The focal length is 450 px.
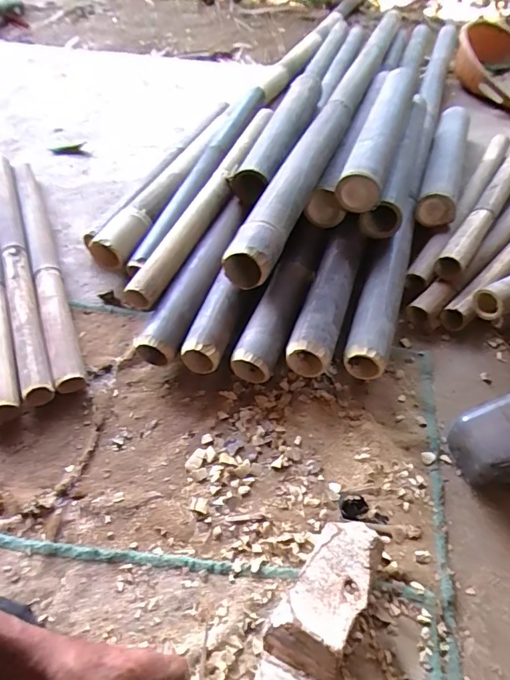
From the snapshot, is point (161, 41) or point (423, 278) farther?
point (161, 41)

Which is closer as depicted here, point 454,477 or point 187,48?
point 454,477

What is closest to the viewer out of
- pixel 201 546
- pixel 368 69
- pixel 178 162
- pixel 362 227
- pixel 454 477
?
pixel 201 546

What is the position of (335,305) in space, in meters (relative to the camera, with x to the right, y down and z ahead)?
(0.128, -0.055, 0.722)

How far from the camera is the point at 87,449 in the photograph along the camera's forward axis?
650 mm

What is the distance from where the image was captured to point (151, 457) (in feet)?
2.15

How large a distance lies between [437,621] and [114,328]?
0.63 metres

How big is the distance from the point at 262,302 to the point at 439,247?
372 millimetres

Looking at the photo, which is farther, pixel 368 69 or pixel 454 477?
pixel 368 69

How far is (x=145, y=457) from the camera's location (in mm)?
651

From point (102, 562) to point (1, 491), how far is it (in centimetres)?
17.5

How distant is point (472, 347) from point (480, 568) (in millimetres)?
365

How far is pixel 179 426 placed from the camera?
0.68 meters

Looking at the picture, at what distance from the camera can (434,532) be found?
1.962ft

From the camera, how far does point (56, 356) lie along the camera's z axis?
70.8cm

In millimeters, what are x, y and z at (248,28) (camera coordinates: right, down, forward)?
(-33, -1632, 2382)

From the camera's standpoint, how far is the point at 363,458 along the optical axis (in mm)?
658

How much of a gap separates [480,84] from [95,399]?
1.42 metres

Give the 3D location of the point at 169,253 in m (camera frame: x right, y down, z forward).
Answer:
(-0.144, -0.145, 0.761)

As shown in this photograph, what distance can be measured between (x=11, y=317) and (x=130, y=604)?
476mm

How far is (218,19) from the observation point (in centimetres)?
218.0

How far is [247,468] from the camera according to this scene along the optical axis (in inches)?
25.37

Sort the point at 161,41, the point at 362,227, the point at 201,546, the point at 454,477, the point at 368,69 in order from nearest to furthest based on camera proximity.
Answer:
the point at 201,546 < the point at 454,477 < the point at 362,227 < the point at 368,69 < the point at 161,41
